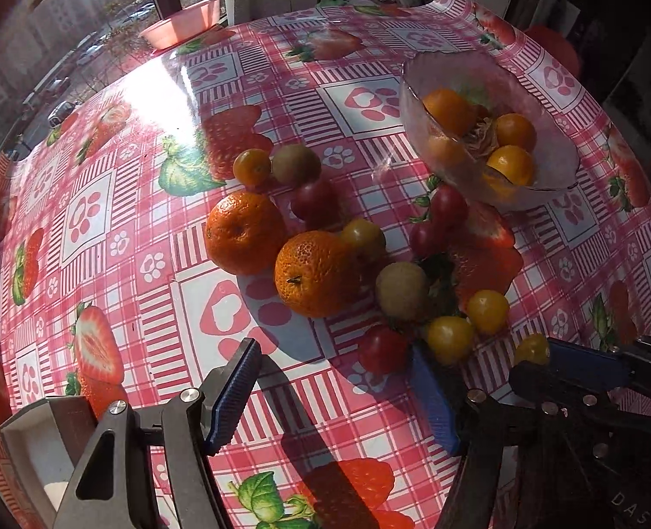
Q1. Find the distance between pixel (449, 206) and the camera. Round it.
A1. 5 inches

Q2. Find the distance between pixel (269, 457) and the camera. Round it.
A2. 4 inches

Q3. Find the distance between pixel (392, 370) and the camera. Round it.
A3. 4 inches

